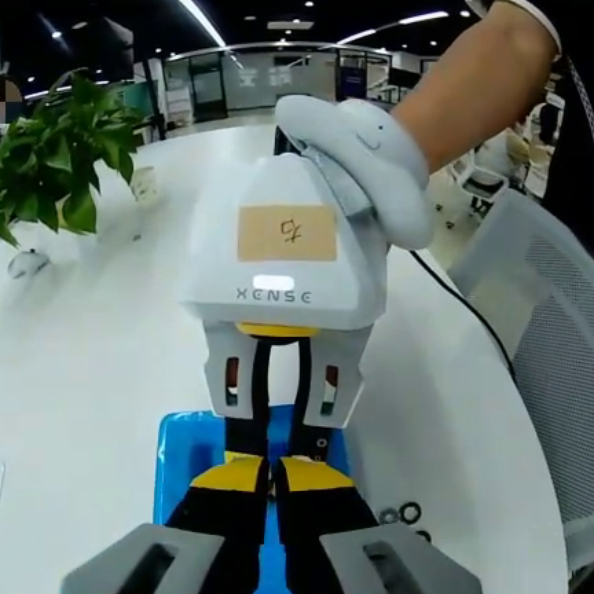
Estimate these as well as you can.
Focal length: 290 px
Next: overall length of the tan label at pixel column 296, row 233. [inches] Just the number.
1.0
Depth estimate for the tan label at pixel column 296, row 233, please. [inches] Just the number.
2.9
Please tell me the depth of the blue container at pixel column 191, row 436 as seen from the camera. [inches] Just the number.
8.0
